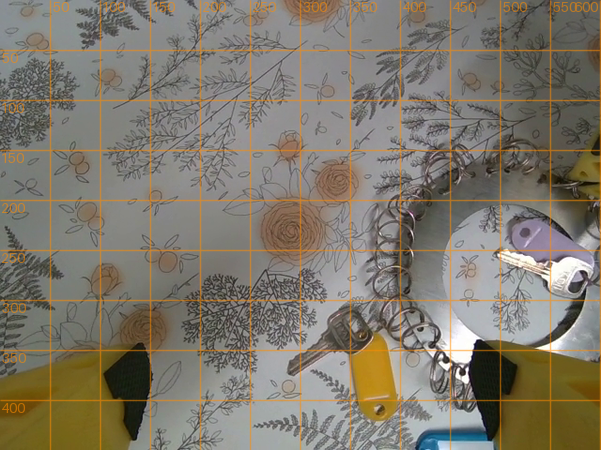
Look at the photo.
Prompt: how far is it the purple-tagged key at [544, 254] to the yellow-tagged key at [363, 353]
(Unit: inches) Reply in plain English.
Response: Going straight from the purple-tagged key at [544, 254] to the yellow-tagged key at [363, 353] covers 5.1 inches.

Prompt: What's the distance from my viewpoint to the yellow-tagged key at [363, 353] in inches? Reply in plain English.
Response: The yellow-tagged key at [363, 353] sits 8.2 inches from the camera.

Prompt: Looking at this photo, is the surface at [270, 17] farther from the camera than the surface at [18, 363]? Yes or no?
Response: Yes

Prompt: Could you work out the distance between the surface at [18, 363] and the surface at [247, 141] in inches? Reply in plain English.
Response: The distance from the surface at [18, 363] to the surface at [247, 141] is 7.4 inches.

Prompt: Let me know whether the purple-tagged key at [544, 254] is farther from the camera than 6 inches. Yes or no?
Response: Yes

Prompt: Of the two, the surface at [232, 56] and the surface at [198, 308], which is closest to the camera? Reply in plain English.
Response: Comparing the surface at [232, 56] with the surface at [198, 308], the nearer to the camera is the surface at [198, 308].

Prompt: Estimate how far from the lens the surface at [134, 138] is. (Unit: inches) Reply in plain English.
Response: By my estimate, the surface at [134, 138] is 9.3 inches from the camera.

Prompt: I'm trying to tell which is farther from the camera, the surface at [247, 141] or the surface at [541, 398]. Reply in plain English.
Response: Comparing the surface at [247, 141] with the surface at [541, 398], the object at greater depth is the surface at [247, 141].

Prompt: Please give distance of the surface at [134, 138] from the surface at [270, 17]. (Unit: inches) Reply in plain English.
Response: The Euclidean distance from the surface at [134, 138] to the surface at [270, 17] measures 5.0 inches.

